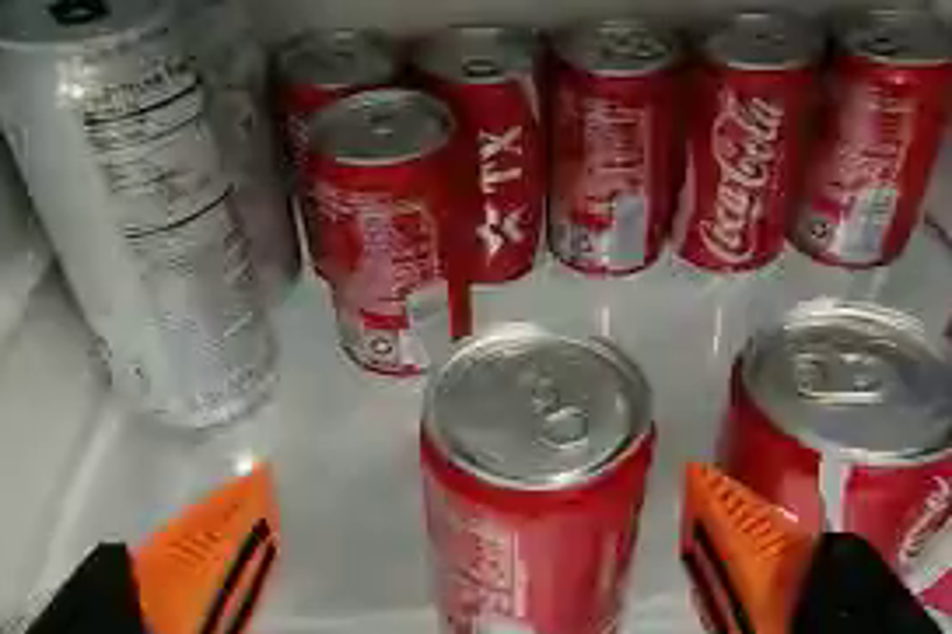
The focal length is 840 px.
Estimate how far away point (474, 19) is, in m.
0.368
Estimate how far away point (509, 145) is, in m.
0.346
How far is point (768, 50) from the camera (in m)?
0.345
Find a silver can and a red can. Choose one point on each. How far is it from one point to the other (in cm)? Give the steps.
Silver can: at (92, 82), depth ≈ 24.0 cm
Red can: at (537, 446), depth ≈ 18.5 cm
Offset in the image plane ≈ 15.8 cm
Depth offset = 24.0 - 18.5 = 5.5 cm
Total distance = sqrt(offset in the image plane^2 + depth offset^2) = sqrt(15.8^2 + 5.5^2) = 16.7 cm
